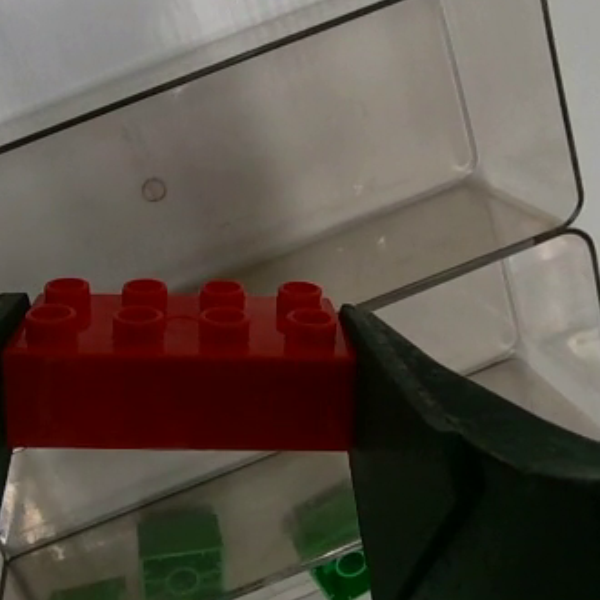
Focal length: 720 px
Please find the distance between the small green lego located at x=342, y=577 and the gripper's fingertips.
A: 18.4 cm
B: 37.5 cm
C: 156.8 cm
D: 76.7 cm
A: 18.4 cm

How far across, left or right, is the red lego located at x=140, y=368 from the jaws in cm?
left by 0.6 cm

